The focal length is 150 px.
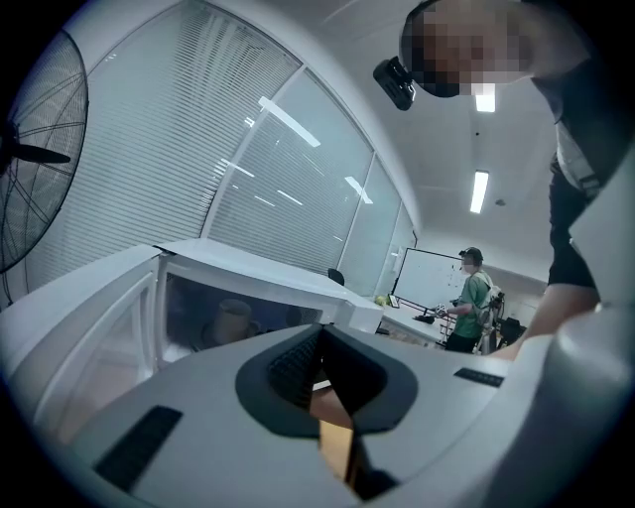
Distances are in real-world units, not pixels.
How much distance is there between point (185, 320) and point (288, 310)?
26.2cm

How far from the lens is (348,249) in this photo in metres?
1.455

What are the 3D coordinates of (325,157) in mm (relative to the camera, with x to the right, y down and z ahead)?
(52, -733, 1022)

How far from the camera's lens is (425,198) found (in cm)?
312.9

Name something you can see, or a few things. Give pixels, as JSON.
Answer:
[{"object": "person", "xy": [473, 310]}]

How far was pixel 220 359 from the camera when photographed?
2.08 inches

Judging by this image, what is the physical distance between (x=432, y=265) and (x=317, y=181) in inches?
88.07

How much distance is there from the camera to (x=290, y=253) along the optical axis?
1.008m

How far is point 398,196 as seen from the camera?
2.083 metres

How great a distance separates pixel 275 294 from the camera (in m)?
0.238

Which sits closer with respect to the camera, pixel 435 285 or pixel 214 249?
pixel 214 249

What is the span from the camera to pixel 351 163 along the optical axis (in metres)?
1.227

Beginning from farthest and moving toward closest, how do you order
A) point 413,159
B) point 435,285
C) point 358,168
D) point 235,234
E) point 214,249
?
point 413,159 > point 435,285 > point 358,168 > point 235,234 > point 214,249

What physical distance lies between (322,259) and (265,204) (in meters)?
0.639

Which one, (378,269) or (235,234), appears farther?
(378,269)

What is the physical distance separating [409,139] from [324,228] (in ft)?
7.962

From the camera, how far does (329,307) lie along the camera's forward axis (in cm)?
29.0

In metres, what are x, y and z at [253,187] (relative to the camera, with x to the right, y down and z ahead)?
(-0.359, -0.366, 0.743)
